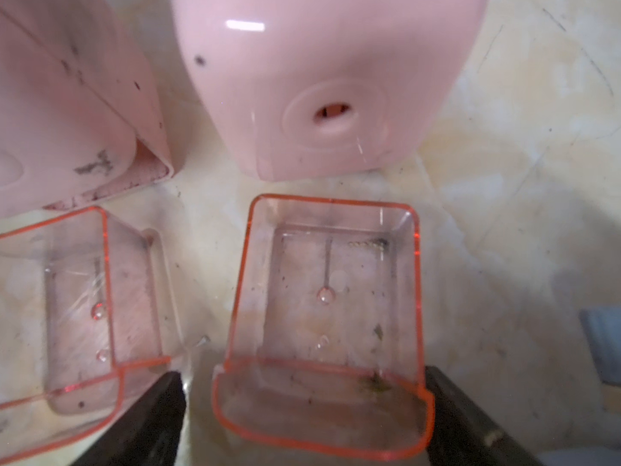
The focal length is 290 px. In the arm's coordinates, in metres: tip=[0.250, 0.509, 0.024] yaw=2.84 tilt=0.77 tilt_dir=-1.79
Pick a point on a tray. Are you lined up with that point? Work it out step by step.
Tray: pixel (321, 314)
Spot straight below the gripper: (301, 389)
Offset right in the picture ≈ 0.007 m
Offset up in the picture ≈ 0.024 m
Picture right, in the arm's axes = (cos(yaw), sin(yaw)) = (cos(2.84), sin(2.84)) = (-0.955, 0.297)
Picture up, in the arm's axes = (-sin(yaw), cos(yaw)) = (-0.297, -0.955)
Move = offset right * picture right + offset up * picture up = 0.007 * (-0.955, 0.297) + 0.024 * (-0.297, -0.955) = (-0.014, -0.021) m
Target = tip + move = (0.250, 0.509) + (-0.014, -0.021) = (0.236, 0.488) m
Length of the move = sqrt((-0.014)^2 + (-0.021)^2) = 0.025 m
Lined up (within 0.02 m)? 0.025 >= 0.02, so no
